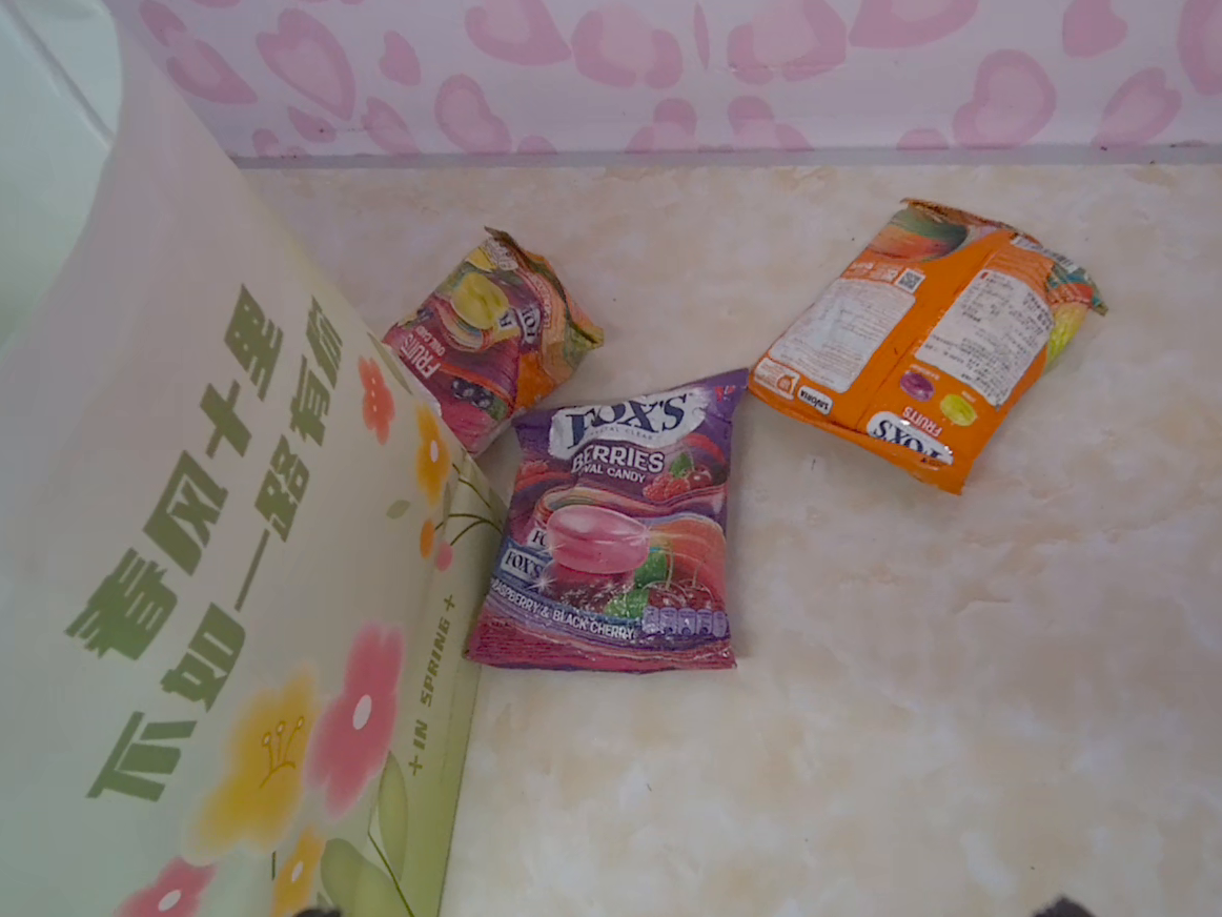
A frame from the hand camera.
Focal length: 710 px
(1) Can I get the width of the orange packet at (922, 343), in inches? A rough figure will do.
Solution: 5 in
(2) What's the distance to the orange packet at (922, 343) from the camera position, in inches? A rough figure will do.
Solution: 14 in
